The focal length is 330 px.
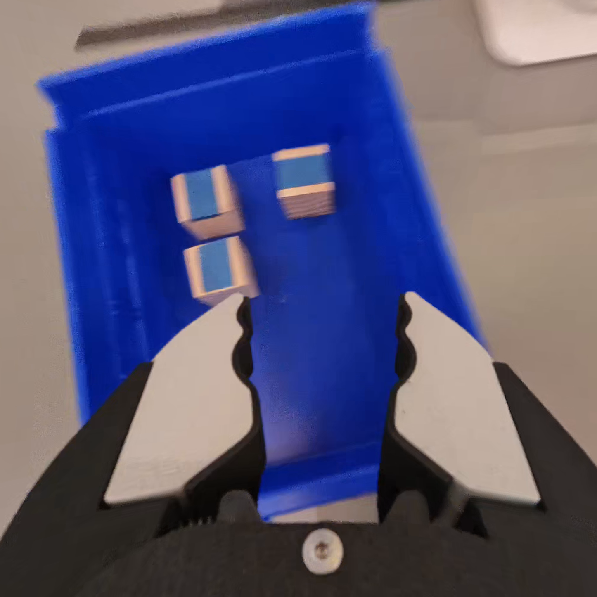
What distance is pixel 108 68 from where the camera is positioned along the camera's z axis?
227 mm

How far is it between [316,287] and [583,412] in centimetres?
23.3

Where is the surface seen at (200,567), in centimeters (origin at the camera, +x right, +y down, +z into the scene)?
(-1.4, 3.9, 4.6)

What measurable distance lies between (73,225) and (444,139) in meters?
0.296

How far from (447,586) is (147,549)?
0.142 feet

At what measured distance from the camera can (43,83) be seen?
0.229 meters

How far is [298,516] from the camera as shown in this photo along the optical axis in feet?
0.806

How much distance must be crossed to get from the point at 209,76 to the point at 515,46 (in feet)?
0.926

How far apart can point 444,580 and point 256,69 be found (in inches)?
11.10

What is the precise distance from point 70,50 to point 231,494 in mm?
466

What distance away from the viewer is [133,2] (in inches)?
14.80

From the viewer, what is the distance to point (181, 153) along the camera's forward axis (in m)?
0.298

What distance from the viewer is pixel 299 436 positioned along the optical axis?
0.844 feet

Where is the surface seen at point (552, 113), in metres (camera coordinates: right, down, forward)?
(0.232, -0.165, 0.292)

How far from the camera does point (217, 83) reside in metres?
0.247

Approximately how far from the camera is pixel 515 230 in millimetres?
273

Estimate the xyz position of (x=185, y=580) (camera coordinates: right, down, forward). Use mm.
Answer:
(-15, 39, 45)

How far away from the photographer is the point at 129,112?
255 millimetres
